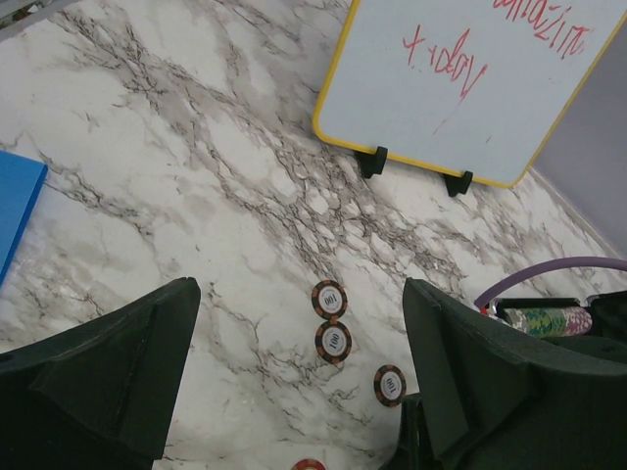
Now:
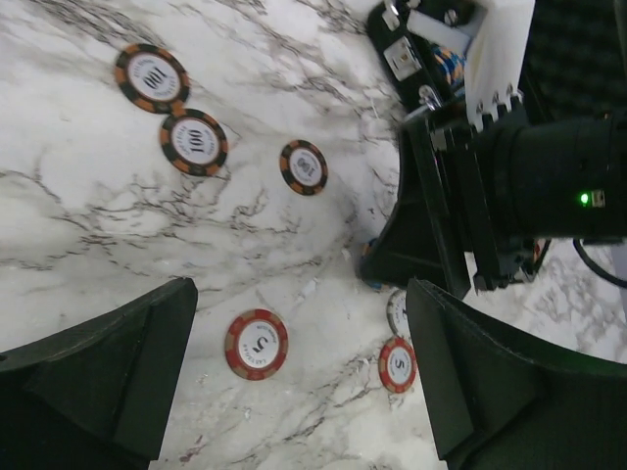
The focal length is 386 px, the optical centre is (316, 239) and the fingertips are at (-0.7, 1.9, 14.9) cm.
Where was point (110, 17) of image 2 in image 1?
[324, 263]
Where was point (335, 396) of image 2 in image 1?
out of view
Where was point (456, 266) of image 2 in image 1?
out of view
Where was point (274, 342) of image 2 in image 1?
out of view
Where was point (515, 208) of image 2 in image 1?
out of view
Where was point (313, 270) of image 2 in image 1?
[365, 459]
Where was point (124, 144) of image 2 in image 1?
[299, 328]
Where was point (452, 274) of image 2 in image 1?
out of view
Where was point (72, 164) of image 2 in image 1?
[272, 327]
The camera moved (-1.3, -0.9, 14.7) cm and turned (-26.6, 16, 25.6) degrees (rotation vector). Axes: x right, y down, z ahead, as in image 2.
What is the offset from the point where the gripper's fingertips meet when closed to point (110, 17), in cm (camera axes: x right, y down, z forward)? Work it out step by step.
Same point in image 1: (324, 263)
Lens distortion: small
Without the rotation = (324, 263) rotated by (26.6, -16, -25.6) degrees = (179, 98)
Disparity in y = 98 - 17 = 81 px
Pixels from centre = 98 - 239 = -141 px
Depth = (focal length · move down - pixels from centre · move ahead) / disparity = (386 · (-0.9) - (-141) · 14.7) / 81 = (-347.4 - (-2072.7)) / 81 = 1725.3 / 81 = 21.3 cm
Right of the camera ≈ -11.6 cm
Down from the camera ≈ -12.5 cm
Offset = (right, down, depth) - fingertips = (-11.6, -12.5, 21.3) - (-0.7, 1.9, 14.9) = (-10.9, -14.4, 6.4) cm
Between the fingers? no
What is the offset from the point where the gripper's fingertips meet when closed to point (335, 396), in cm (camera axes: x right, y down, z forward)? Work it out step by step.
Same point in image 1: out of view, so can't triangulate
Depth ≈ 25.0 cm
Right of the camera = (x - centre x) · depth / focal length = (335 - 316) · 25.0 / 386 = 1.2 cm
Down from the camera = (y - centre y) · depth / focal length = (396 - 239) · 25.0 / 386 = 10.2 cm
Offset = (right, down, depth) - fingertips = (1.2, 10.2, 25.0) - (-0.7, 1.9, 14.9) = (1.9, 8.3, 10.1) cm
Between the fingers? no
